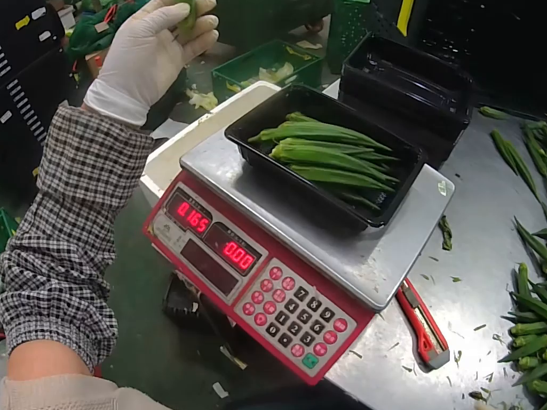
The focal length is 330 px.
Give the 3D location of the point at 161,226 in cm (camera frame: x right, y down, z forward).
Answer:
(-14.7, 2.6, 41.2)

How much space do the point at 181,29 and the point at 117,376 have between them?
1.25 meters

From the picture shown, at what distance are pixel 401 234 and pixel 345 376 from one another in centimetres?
18.2

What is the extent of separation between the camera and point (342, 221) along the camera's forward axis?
1.153ft

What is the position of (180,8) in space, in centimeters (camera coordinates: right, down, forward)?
(-7.7, -17.1, 23.5)

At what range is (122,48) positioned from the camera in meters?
0.22

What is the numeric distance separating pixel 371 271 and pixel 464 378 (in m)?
0.22

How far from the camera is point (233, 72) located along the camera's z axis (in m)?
2.11

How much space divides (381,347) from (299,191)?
220 mm

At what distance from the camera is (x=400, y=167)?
1.305 ft

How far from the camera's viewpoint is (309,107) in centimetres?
42.5

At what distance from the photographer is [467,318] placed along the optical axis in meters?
0.39

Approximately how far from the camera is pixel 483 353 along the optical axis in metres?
0.35

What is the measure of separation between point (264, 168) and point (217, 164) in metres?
0.06

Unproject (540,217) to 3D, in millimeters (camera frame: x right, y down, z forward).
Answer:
(543, 6, 500)

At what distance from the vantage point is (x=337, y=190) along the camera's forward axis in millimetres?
353

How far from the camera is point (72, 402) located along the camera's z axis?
0.15 meters
